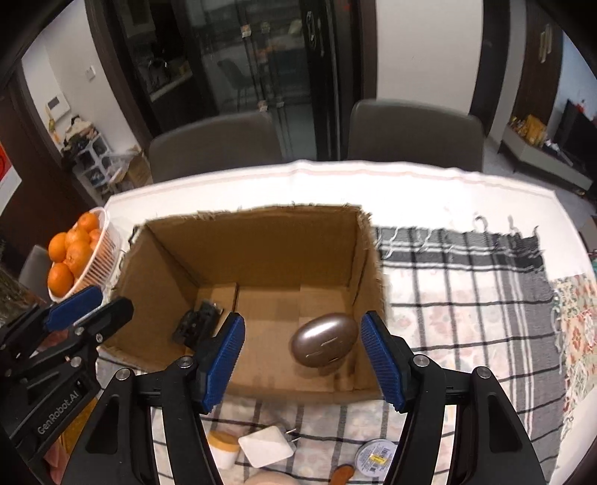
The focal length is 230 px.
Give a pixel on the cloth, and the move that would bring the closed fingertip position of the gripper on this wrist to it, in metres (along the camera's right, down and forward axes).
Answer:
(466, 268), offset (0.259, -0.018, 0.166)

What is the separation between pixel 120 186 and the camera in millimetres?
1255

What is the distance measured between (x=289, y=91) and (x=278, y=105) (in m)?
0.114

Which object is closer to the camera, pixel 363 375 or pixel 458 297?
pixel 363 375

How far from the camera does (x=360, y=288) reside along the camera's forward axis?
214 mm

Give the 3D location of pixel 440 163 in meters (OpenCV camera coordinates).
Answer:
(0.339, -0.229, 0.454)

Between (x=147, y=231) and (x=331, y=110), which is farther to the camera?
(x=331, y=110)

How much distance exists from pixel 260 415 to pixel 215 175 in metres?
0.488

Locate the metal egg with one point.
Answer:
(324, 345)

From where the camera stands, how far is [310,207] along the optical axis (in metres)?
0.187

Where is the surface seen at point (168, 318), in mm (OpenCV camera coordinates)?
(-167, 76, 245)

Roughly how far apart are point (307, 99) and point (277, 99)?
181 mm

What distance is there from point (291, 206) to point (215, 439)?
0.260m

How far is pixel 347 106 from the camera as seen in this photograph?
1.146 metres

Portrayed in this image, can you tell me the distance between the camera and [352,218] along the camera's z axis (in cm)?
18.7

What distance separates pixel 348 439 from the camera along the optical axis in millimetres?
201

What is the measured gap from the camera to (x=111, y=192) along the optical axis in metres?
1.282

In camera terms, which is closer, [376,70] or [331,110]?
[376,70]

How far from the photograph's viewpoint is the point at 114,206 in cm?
51.2
